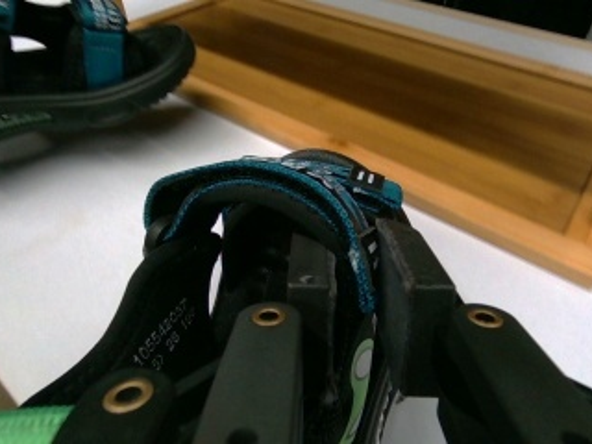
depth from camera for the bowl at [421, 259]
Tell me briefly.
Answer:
I can't tell, because I don't see any bowl.
Estimate how far from the lens point [95, 171] is. Tell me briefly.
Answer:
Its depth is about 268 millimetres.
Does the teal strap at [282, 189] fall at a range of less than 66 millimetres from the camera? Reply YES or NO.
Answer:
NO
